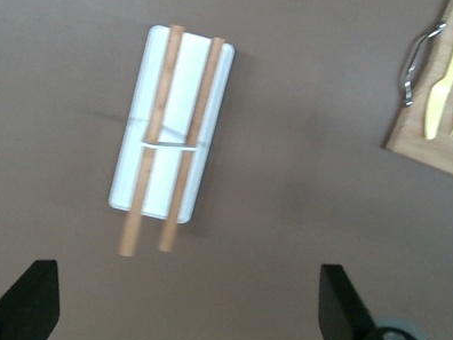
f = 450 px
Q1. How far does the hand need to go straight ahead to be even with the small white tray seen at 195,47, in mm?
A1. 405 mm.

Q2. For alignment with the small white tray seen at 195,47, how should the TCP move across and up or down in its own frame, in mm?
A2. Left 19 mm / up 120 mm.

